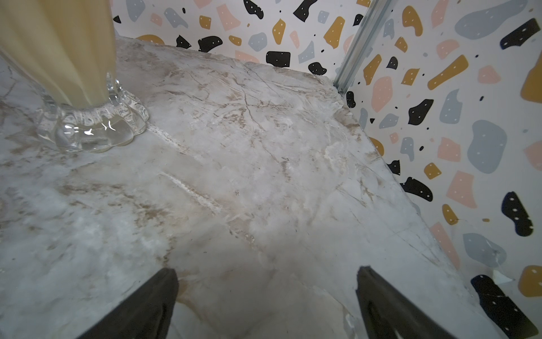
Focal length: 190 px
the surface at (397, 150) depth (mm) = 345
lens-to-surface at (46, 241) distance (mm) = 132
distance from the surface at (89, 235) to the surface at (397, 150) (mm) = 429
